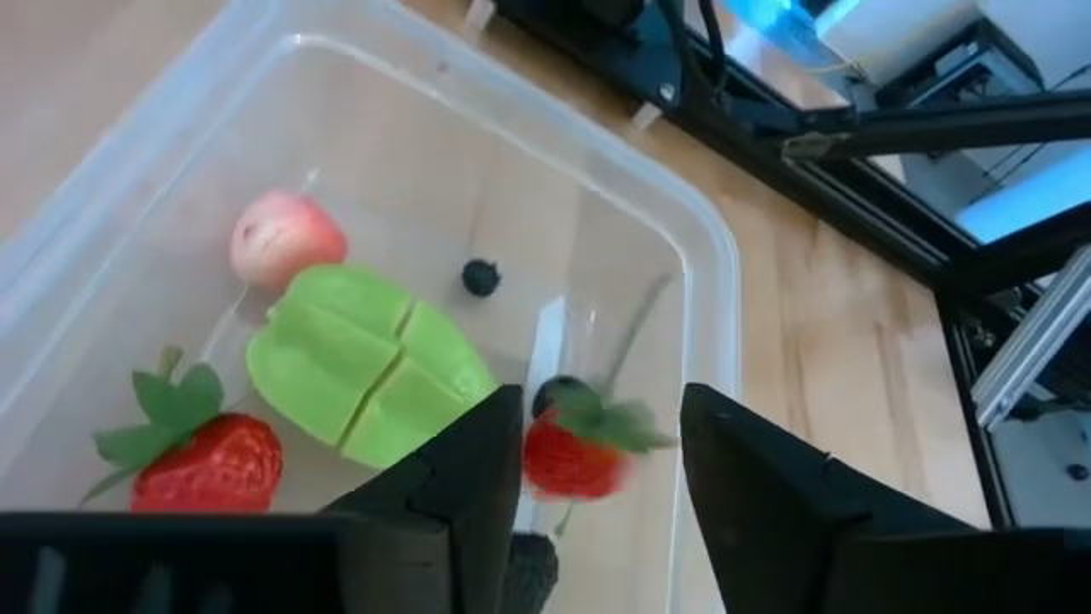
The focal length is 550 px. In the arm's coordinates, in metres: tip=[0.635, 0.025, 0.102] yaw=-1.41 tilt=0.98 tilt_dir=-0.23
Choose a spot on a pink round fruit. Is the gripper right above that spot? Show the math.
Pink round fruit: at (287, 239)
Spot straight below the gripper: (437, 497)
Offset right in the picture: about -0.064 m
Offset up in the picture: about 0.059 m
Picture right, in the arm's axes = (cos(yaw), sin(yaw)) = (cos(-1.41), sin(-1.41)) = (0.160, -0.987)
Picture up, in the arm's axes = (-sin(yaw), cos(yaw)) = (0.987, 0.160)
Move = offset right * picture right + offset up * picture up = -0.064 * (0.160, -0.987) + 0.059 * (0.987, 0.160) = (0.048, 0.073) m
Target = tip + move = (0.635, 0.025) + (0.048, 0.073) = (0.683, 0.098) m
Distance to move = sqrt(0.048^2 + 0.073^2) = 0.087 m
Lined up (within 0.02 m)? 0.087 >= 0.02, so no
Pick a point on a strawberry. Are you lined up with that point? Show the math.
Strawberry: at (205, 461)
Spot straight below the gripper: (437, 497)
Offset right in the picture: about -0.068 m
Offset up in the picture: about -0.004 m
Picture right, in the arm's axes = (cos(yaw), sin(yaw)) = (cos(-1.41), sin(-1.41)) = (0.160, -0.987)
Picture up, in the arm's axes = (-sin(yaw), cos(yaw)) = (0.987, 0.160)
Move = offset right * picture right + offset up * picture up = -0.068 * (0.160, -0.987) + (-0.004) * (0.987, 0.160) = (-0.015, 0.066) m
Target = tip + move = (0.635, 0.025) + (-0.015, 0.066) = (0.620, 0.091) m
Distance to move = sqrt((-0.015)^2 + 0.066^2) = 0.068 m
Lined up (within 0.02 m)? 0.068 >= 0.02, so no
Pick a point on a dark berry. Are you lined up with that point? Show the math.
Dark berry: at (481, 277)
Spot straight below the gripper: (437, 497)
Offset right in the picture: about 0.003 m
Offset up in the picture: about 0.079 m
Picture right, in the arm's axes = (cos(yaw), sin(yaw)) = (cos(-1.41), sin(-1.41)) = (0.160, -0.987)
Picture up, in the arm's axes = (-sin(yaw), cos(yaw)) = (0.987, 0.160)
Move = offset right * picture right + offset up * picture up = 0.003 * (0.160, -0.987) + 0.079 * (0.987, 0.160) = (0.078, 0.010) m
Target = tip + move = (0.635, 0.025) + (0.078, 0.010) = (0.713, 0.035) m
Distance to move = sqrt(0.078^2 + 0.010^2) = 0.079 m
Lined up (within 0.02 m)? 0.079 >= 0.02, so no
